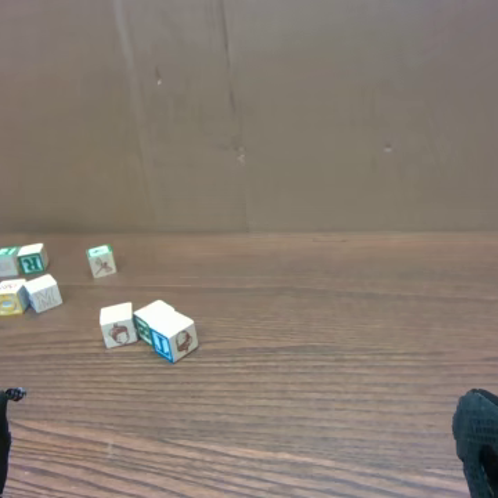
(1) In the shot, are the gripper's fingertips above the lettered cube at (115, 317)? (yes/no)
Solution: No.
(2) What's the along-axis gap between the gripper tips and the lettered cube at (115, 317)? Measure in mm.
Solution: Still 292 mm.
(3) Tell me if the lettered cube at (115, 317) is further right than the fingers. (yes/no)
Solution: no
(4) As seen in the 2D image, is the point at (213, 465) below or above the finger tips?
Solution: In the 2D image, the point at (213, 465) is below the finger tips.
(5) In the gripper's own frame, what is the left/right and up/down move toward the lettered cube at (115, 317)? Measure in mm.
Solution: It's 124 mm left and 169 mm down in the gripper's frame.
